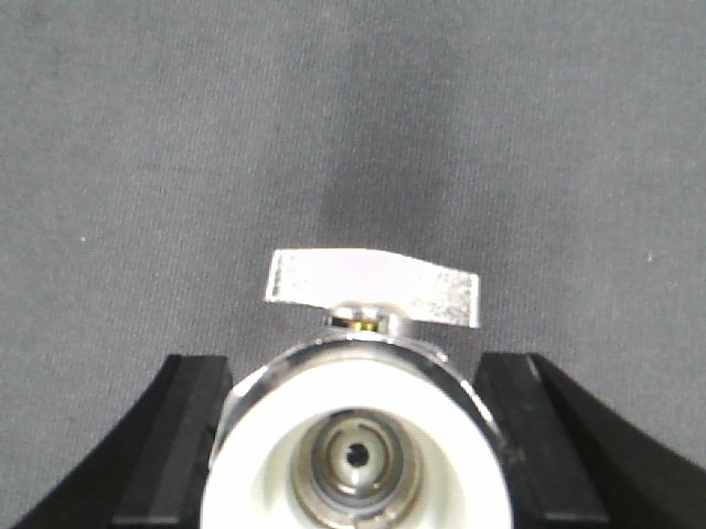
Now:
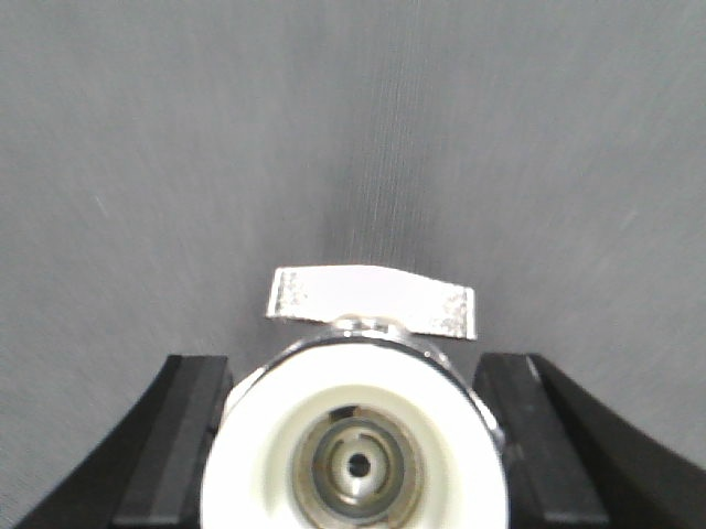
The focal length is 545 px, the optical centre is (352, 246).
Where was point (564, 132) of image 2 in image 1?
[582, 169]
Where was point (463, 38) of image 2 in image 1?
[480, 57]
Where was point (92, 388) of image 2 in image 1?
[93, 431]
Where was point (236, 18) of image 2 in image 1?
[233, 30]
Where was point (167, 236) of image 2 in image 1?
[163, 276]
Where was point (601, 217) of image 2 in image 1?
[614, 264]
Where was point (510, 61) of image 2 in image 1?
[529, 85]
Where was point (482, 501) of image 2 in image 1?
moved
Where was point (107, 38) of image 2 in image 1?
[95, 52]
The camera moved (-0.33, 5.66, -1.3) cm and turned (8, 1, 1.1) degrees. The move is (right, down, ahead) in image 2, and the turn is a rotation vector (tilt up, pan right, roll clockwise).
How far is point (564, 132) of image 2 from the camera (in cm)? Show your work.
Match in image 1: (582, 169)
Lens distortion: small
With the camera's turn undone = (582, 169) rotated by (-8, -1, -1.1) degrees = (568, 242)
Disparity in y = 242 − 132 = 110 px
Pixels from centre = 242 − 246 = -4 px
Depth = (focal length × move down − pixels from centre × move ahead) ÷ disparity = (545 × 5.66 − (-4) × (-1.3)) ÷ 110 = (3084.7 − 5.2) ÷ 110 = 3079.5 ÷ 110 = 28.0 cm
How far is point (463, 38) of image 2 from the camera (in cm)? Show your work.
Match in image 1: (480, 57)
Lens distortion: small
With the camera's turn undone = (480, 57) rotated by (-8, -1, -1.1) degrees = (463, 137)
Disparity in y = 137 − 38 = 99 px
Pixels from centre = 137 − 246 = -109 px
Depth = (focal length × move down − pixels from centre × move ahead) ÷ disparity = (545 × 5.66 − (-109) × (-1.3)) ÷ 99 = (3084.7 − 141.7) ÷ 99 = 2943 ÷ 99 = 29.7 cm
